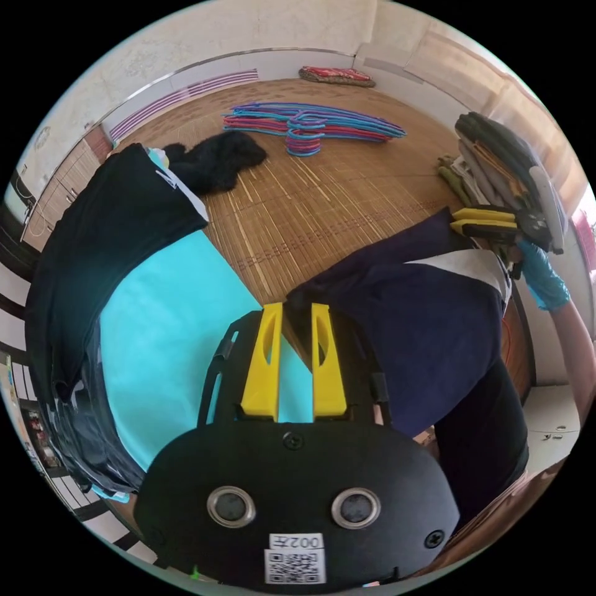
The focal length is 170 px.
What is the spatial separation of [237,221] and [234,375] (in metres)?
0.225

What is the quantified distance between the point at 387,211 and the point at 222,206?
0.267 meters

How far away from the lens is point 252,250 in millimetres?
215

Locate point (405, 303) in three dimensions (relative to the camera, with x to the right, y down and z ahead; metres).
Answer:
(0.125, 0.000, 0.190)

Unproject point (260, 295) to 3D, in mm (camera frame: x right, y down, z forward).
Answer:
(-47, -10, 198)

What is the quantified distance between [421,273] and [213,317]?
0.259 m

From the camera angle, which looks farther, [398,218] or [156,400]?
[398,218]

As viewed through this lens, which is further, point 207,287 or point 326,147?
point 326,147

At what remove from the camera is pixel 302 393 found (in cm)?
15.1

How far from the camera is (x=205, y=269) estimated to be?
18.1 centimetres

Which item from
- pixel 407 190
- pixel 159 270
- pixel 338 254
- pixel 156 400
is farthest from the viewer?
pixel 407 190

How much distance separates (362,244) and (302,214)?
96 mm

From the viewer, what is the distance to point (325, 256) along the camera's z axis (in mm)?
215

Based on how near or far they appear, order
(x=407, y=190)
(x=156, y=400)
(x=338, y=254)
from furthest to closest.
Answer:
1. (x=407, y=190)
2. (x=338, y=254)
3. (x=156, y=400)

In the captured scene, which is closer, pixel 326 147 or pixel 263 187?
pixel 263 187

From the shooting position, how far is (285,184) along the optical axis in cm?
25.3

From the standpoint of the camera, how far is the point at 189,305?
155 millimetres

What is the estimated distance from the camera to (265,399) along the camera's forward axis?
6.4 cm

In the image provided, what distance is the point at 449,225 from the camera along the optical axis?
0.237 m

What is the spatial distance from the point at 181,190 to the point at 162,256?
107 millimetres

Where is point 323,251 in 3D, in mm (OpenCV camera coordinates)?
(29, -66, 217)

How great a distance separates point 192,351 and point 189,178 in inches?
10.77

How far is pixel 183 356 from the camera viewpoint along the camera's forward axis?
13.2 centimetres
